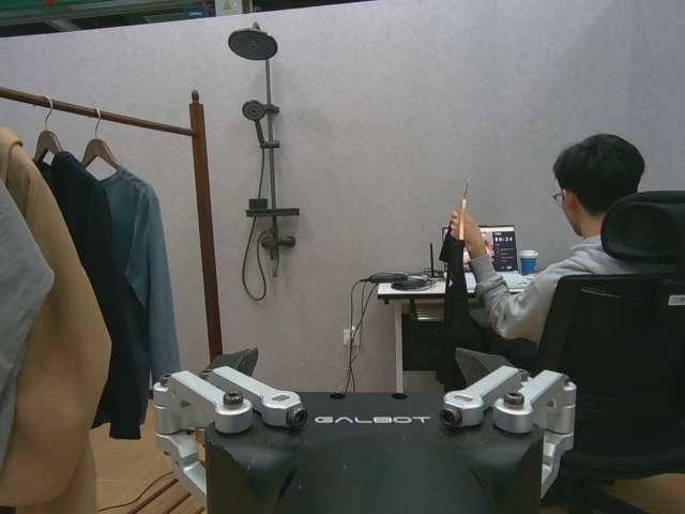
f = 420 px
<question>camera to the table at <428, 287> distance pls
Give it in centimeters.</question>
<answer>Its depth is about 190.3 cm.</answer>
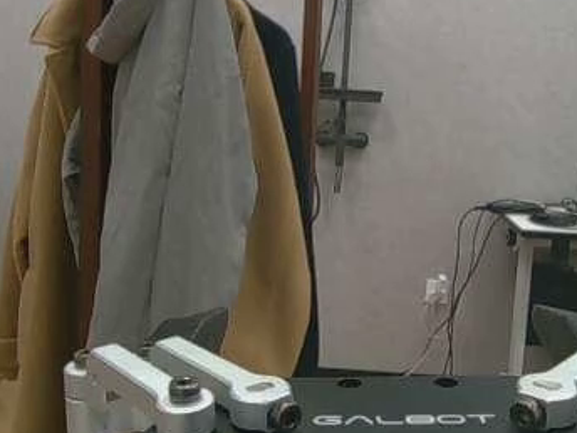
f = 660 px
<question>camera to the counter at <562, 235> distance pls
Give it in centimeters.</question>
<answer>Its depth is about 193.0 cm.</answer>
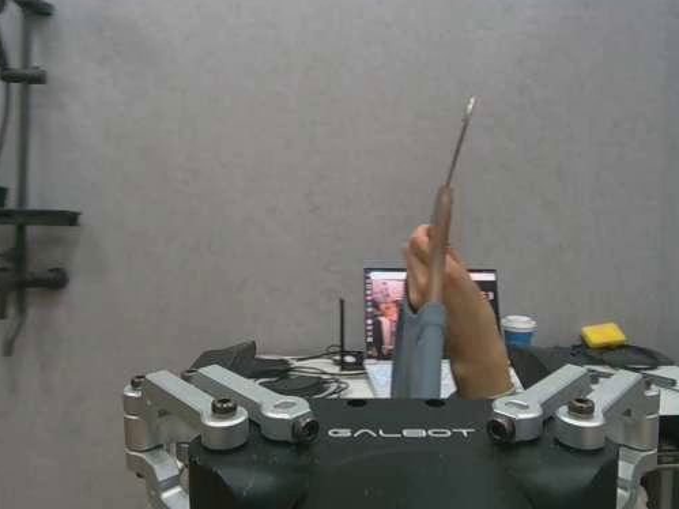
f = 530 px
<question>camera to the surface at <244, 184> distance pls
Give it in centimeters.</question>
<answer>Its depth is about 151.6 cm.</answer>
